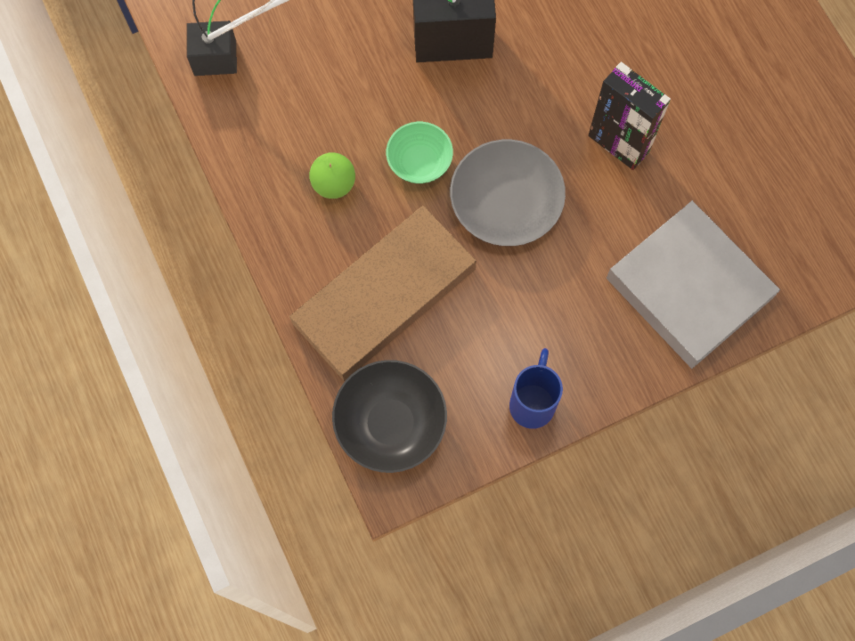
For this image, determine the depth of the bowl at column 508, row 192. Say it as you would aloud. -> one hundred eighty-four centimetres
How much is the distance from the bowl at column 508, row 192 to the box at column 383, row 292? Say it as you would aloud. -> twenty-five centimetres
Distance from the point at column 850, row 346 to the mug at column 535, row 394? Say it as you would aloud. -> one hundred fifteen centimetres
